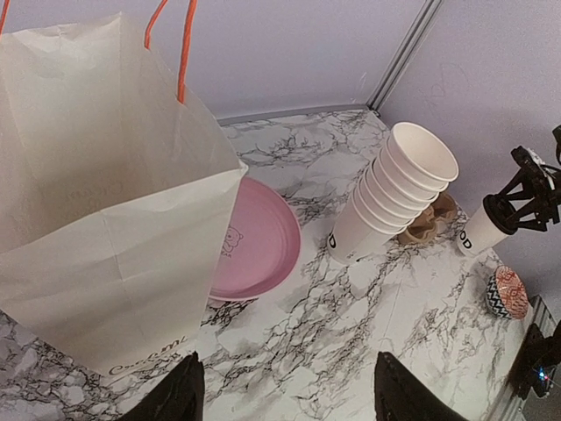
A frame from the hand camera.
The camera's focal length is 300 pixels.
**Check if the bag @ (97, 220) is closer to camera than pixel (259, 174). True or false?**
true

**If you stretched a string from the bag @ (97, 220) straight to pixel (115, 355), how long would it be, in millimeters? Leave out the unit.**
173

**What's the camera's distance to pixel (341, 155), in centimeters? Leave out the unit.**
59.7

